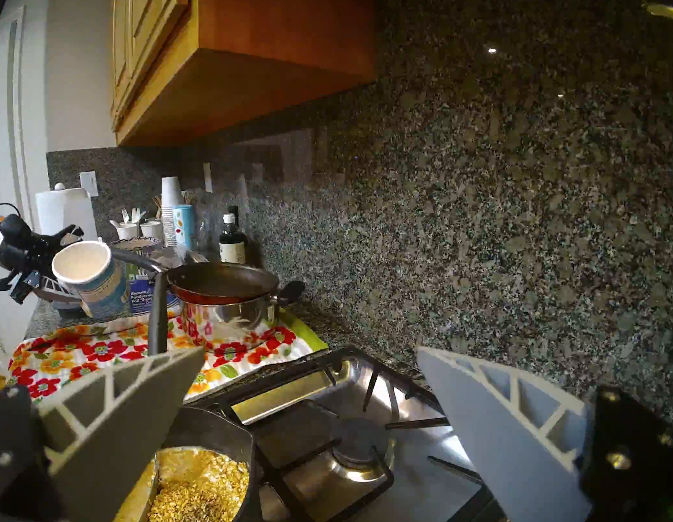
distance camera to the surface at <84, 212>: 773 mm
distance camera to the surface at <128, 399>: 64 mm
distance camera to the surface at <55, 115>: 1113 mm
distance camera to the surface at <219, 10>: 314 mm
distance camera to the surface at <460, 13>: 354 mm
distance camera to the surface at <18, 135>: 1084 mm
